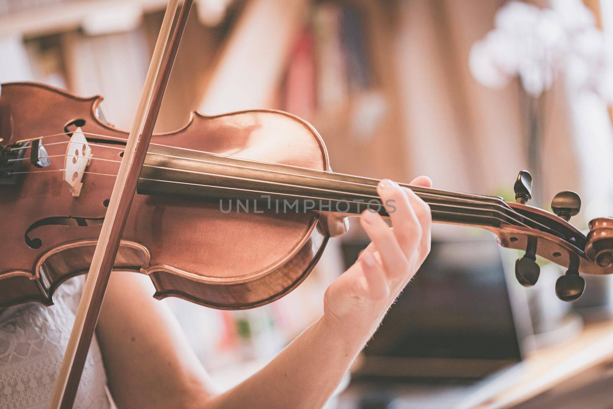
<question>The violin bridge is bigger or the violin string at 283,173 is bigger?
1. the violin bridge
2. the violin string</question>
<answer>2</answer>
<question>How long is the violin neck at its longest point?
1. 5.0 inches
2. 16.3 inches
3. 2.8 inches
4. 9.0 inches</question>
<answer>4</answer>
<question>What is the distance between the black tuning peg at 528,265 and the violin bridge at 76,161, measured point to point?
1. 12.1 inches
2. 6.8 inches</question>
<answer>1</answer>
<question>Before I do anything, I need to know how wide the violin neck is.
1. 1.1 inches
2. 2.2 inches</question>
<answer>1</answer>
